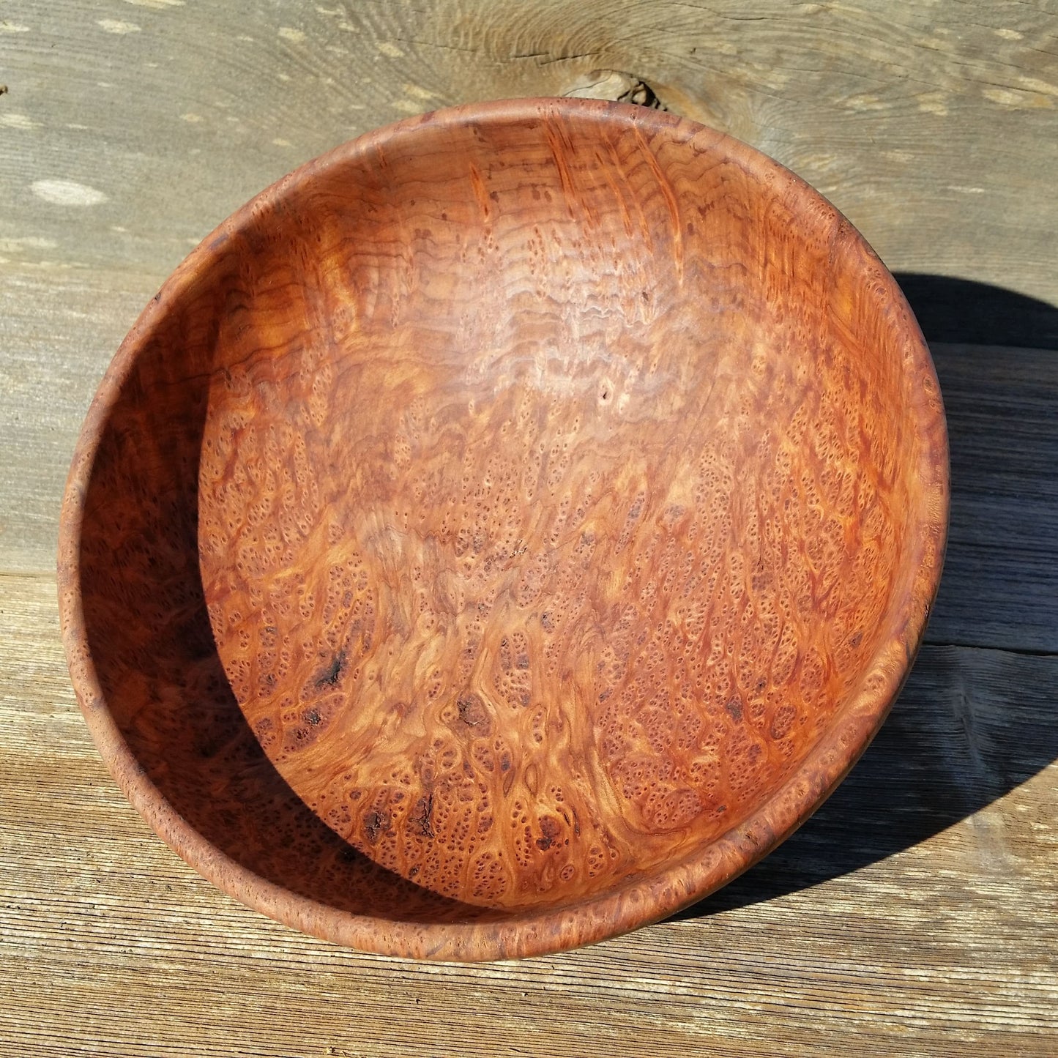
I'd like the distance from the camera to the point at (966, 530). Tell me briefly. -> Depth: 52.6cm.
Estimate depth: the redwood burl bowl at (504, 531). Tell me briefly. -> That's 50.1cm.
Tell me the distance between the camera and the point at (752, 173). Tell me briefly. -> It's about 44.1cm away.
